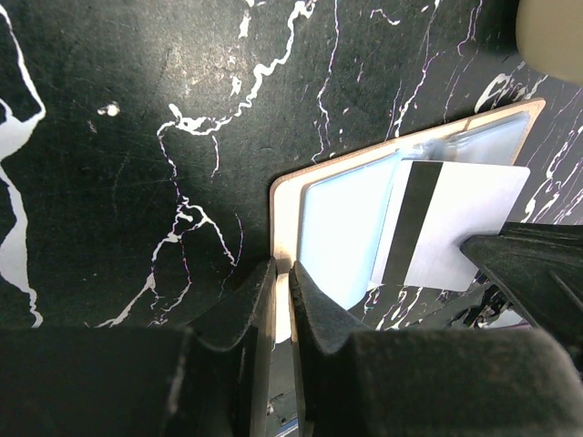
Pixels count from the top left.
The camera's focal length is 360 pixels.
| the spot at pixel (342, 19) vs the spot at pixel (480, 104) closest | the spot at pixel (342, 19) |
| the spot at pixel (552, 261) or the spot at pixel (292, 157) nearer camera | the spot at pixel (292, 157) |
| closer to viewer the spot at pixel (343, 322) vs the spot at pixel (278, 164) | the spot at pixel (343, 322) |
